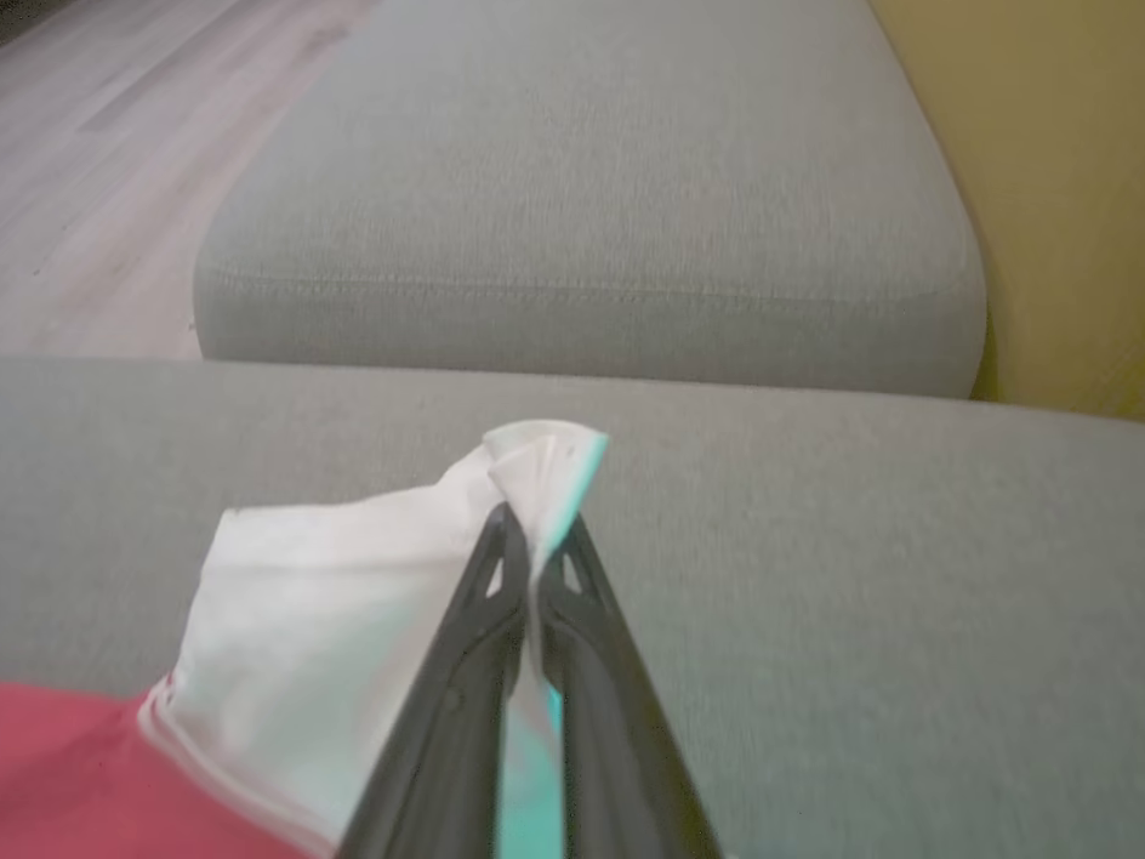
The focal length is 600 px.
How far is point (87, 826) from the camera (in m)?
0.148
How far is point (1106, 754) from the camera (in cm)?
16.2
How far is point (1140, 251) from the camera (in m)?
0.287
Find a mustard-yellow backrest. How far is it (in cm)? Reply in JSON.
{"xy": [1110, 92], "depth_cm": 29.8}
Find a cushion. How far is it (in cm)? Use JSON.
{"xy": [603, 181], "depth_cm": 38.5}
